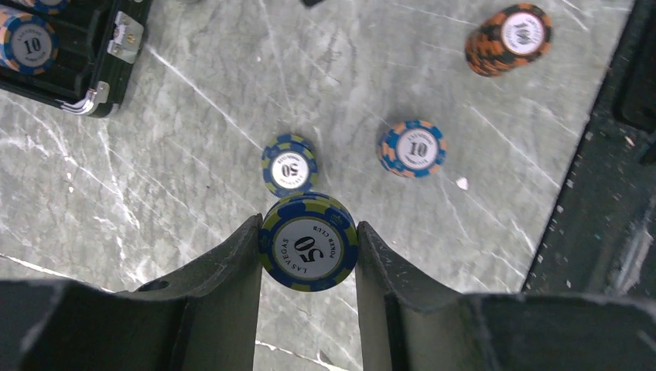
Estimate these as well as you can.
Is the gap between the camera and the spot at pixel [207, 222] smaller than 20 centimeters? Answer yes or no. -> No.
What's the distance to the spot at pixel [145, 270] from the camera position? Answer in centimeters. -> 26 centimeters.
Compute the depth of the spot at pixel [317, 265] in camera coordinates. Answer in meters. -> 0.09 meters.
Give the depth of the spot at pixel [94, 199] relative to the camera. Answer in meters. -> 0.26 meters.
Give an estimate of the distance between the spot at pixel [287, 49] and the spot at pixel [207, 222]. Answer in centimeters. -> 15 centimeters.
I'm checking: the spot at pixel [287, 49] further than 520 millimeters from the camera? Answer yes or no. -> No.
